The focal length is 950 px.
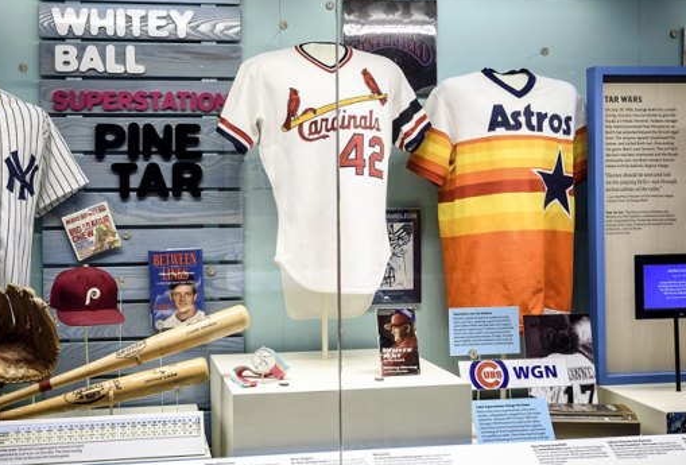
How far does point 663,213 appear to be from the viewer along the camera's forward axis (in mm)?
2442

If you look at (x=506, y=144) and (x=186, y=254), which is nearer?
(x=186, y=254)

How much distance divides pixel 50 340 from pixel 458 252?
3.35 feet

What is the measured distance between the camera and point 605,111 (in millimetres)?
2485

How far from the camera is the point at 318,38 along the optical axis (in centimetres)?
214

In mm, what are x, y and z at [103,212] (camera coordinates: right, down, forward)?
(-498, -42, 1955)

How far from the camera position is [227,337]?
206cm

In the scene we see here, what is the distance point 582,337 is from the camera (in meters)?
2.45

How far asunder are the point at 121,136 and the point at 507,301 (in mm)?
1056

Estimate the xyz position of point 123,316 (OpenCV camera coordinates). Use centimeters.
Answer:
(-46, 17, 197)

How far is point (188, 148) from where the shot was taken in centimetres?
200

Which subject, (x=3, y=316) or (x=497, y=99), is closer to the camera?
(x=3, y=316)

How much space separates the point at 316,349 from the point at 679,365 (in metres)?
0.99

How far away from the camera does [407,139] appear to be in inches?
92.9

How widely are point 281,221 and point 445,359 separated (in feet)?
1.85

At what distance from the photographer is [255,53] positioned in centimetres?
206

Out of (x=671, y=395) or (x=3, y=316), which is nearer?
(x=3, y=316)

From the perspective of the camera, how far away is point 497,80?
2.44 m

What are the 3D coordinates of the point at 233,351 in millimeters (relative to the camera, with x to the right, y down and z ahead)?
(-239, 259, 2069)

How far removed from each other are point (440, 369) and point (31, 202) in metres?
1.05

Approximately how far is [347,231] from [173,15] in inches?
24.6
